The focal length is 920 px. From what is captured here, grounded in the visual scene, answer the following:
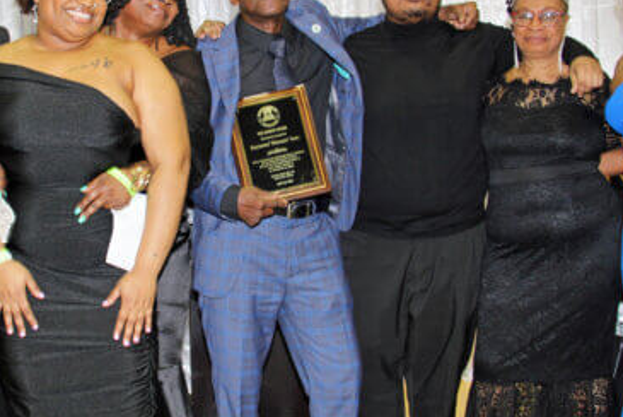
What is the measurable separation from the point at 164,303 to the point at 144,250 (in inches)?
21.3

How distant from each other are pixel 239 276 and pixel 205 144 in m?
0.46

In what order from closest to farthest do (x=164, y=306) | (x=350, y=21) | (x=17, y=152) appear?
1. (x=17, y=152)
2. (x=164, y=306)
3. (x=350, y=21)

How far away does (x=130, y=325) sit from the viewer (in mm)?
2482

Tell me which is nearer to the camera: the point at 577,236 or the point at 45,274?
the point at 45,274

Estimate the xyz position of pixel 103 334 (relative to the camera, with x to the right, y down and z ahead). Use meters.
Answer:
(-0.57, 0.34, 2.47)

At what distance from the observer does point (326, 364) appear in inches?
127

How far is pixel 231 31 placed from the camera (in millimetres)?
3274

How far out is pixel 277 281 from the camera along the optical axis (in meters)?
3.18

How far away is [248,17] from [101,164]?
1106 millimetres

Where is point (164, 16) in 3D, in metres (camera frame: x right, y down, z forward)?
(-0.50, -0.65, 3.08)

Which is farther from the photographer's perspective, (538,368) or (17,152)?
(538,368)

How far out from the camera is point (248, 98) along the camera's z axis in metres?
3.17

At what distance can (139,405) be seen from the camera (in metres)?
2.52

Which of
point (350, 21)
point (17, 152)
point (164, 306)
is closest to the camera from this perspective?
point (17, 152)

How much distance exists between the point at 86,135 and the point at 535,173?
1.65m

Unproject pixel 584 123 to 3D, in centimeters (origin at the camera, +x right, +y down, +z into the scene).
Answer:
(94, -29, 334)

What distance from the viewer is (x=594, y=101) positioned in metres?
3.36

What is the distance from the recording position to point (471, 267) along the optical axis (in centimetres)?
341

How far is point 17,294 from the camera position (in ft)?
7.86

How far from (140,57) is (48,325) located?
78cm

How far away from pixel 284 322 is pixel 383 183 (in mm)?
608
